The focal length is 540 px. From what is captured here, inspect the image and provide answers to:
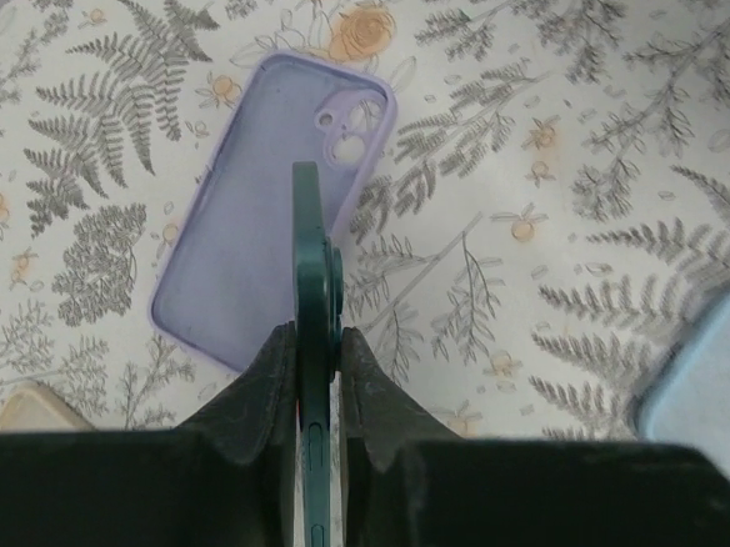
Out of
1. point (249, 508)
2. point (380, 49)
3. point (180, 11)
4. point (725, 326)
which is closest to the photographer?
point (249, 508)

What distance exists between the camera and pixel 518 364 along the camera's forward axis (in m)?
0.227

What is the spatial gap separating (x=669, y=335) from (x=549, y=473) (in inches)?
8.39

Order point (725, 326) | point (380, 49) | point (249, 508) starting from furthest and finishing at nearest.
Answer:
1. point (380, 49)
2. point (725, 326)
3. point (249, 508)

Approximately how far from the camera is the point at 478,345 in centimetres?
23.2

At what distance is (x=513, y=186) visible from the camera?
23.7cm

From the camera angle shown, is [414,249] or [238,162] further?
[238,162]

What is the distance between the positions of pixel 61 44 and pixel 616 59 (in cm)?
29.7

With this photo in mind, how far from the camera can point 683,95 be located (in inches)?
8.93

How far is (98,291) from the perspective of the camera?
0.276 meters

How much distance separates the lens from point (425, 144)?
0.248 meters

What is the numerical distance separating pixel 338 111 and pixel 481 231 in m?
0.090

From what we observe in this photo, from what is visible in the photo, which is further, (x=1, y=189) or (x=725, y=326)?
(x=1, y=189)

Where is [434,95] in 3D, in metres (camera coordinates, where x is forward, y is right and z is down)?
(0.250, 0.032, -0.082)

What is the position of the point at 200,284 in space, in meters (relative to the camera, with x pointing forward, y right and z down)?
(0.263, -0.082, 0.005)

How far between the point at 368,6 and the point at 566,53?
96 mm

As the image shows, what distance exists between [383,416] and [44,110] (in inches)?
12.19

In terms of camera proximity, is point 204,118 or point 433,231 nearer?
point 433,231

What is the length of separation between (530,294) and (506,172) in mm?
54

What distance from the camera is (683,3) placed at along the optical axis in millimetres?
231

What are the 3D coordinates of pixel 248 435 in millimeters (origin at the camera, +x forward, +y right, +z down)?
(75, -17, 23)

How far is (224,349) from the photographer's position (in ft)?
0.840

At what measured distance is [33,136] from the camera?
11.76 inches
